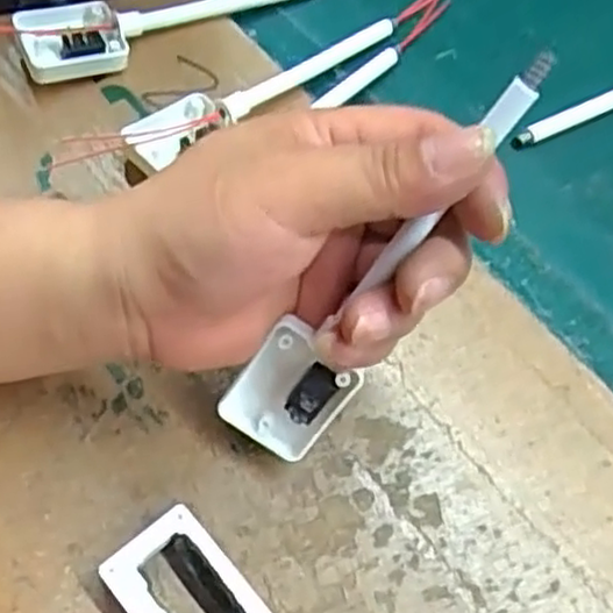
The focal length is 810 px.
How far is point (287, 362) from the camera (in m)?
0.26
